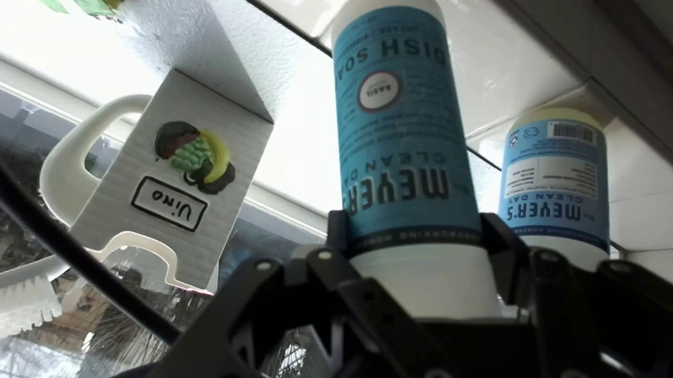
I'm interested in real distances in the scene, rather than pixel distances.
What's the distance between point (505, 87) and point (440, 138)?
approximately 6.1 in
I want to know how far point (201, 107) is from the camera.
approximately 14.5 in
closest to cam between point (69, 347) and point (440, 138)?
point (440, 138)
